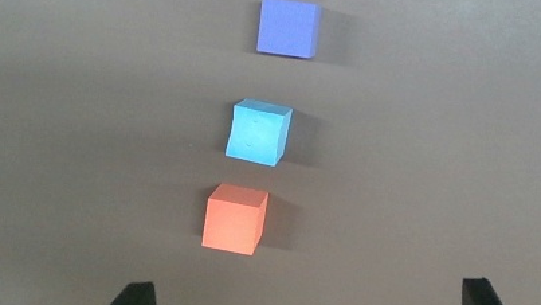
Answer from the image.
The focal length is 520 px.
**Question:** Is the breadth of the orange block at (235, 208) smaller than 100 millimetres?
A) No
B) Yes
**Answer:** B) Yes

**Question:** Work out how far the blue block at (262, 124) is from the camera's viewpoint.
A) 287 millimetres
B) 594 millimetres
C) 1228 millimetres
D) 139 millimetres
**Answer:** B) 594 millimetres

**Question:** Determine whether the blue block at (262, 124) is narrower than 40 millimetres.
A) Yes
B) No
**Answer:** B) No

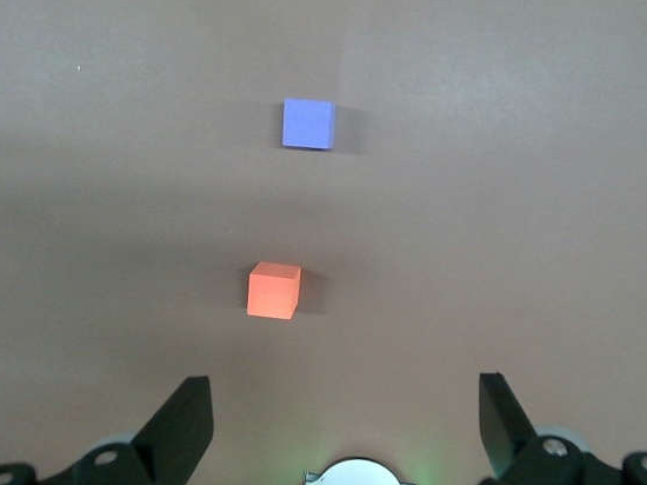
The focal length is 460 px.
**Question:** Work out how far the orange block at (274, 281) is from the camera's viewpoint.
A) 395 millimetres
B) 630 millimetres
**Answer:** B) 630 millimetres

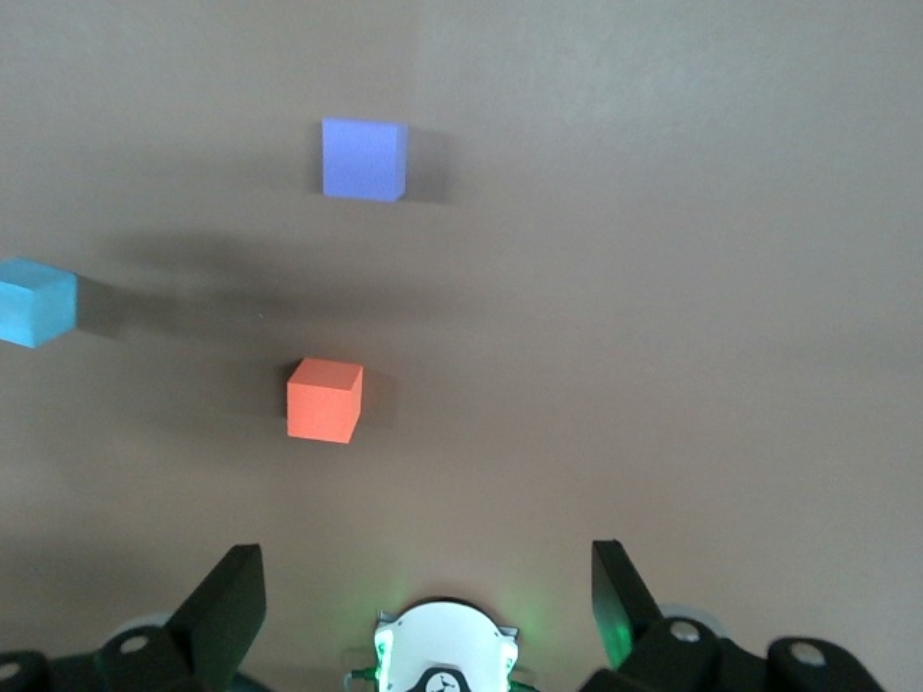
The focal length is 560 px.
**Question:** Work out how far the blue block at (364, 150) is from the camera's viewpoint.
A) 234 millimetres
B) 448 millimetres
**Answer:** B) 448 millimetres

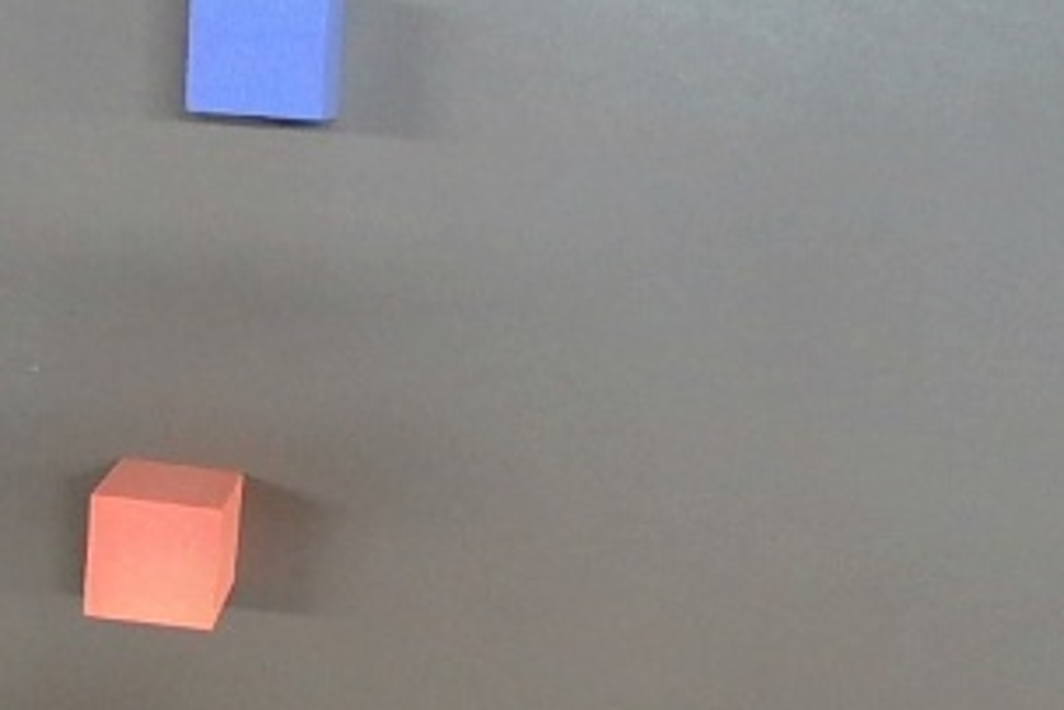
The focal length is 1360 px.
**Question:** Work out how far the blue block at (260, 29) is from the camera's viewpoint.
A) 159 millimetres
B) 245 millimetres
C) 582 millimetres
D) 377 millimetres
**Answer:** C) 582 millimetres

